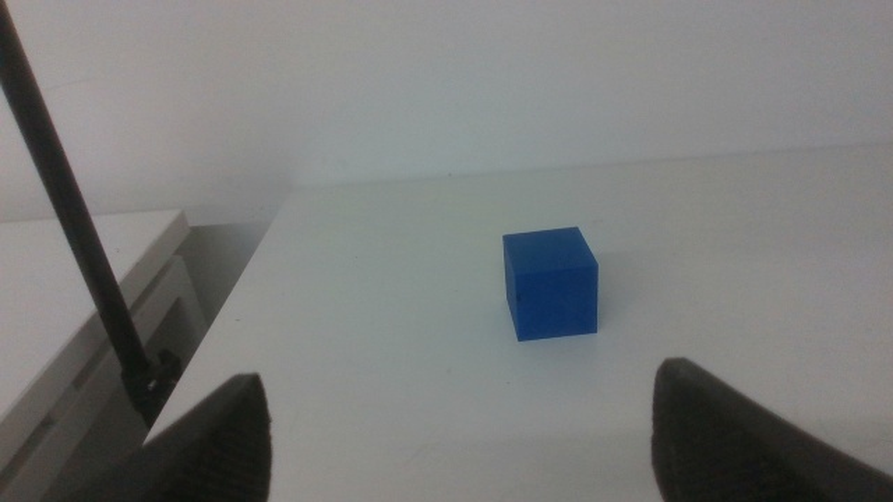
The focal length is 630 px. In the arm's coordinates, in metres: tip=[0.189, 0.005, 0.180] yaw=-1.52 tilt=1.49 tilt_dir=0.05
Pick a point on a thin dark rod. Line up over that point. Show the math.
Thin dark rod: pixel (78, 225)
Spot straight below the gripper: below the image
Gap right in the image ≈ -0.267 m
Gap up in the image ≈ 0.318 m
Image right, in the arm's axes = (cos(yaw), sin(yaw)) = (cos(-1.52), sin(-1.52)) = (0.051, -0.999)
Image up, in the arm's axes = (-sin(yaw), cos(yaw)) = (0.999, 0.051)
Move = gap right * image right + gap up * image up = -0.267 * (0.051, -0.999) + 0.318 * (0.999, 0.051) = (0.304, 0.283) m
Goal = tip + move = (0.189, 0.005) + (0.304, 0.283) = (0.493, 0.288) m
Length of the move = sqrt(0.304^2 + 0.283^2) = 0.415 m
Already lined up (within 0.02 m)? 0.415 >= 0.02, so no
